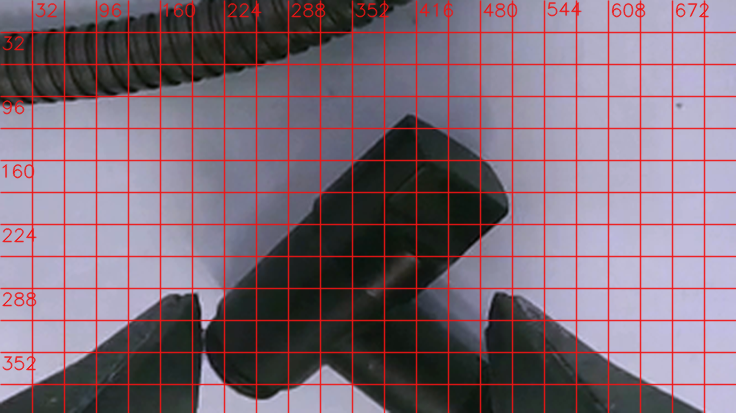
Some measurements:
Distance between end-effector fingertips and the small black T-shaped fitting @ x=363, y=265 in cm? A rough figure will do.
1 centimetre
